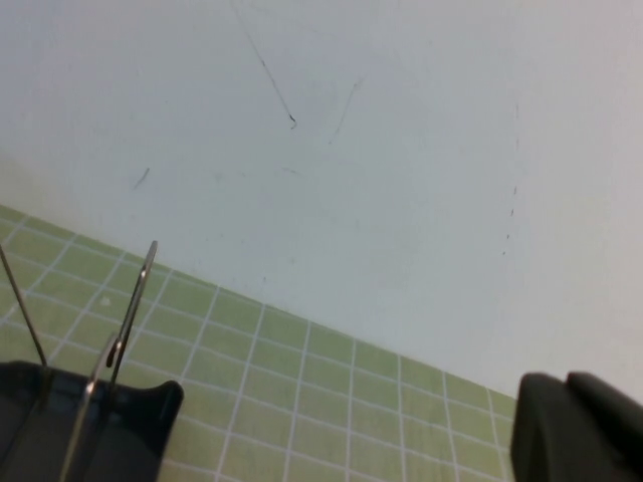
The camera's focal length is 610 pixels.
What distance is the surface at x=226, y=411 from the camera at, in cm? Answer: 47.2 centimetres
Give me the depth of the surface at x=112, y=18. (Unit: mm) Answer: 482 millimetres
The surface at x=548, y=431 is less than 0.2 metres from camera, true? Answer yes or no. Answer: yes
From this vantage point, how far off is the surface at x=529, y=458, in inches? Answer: 4.2 inches
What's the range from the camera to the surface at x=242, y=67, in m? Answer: 0.483 metres
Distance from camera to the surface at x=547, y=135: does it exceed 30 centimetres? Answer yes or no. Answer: yes
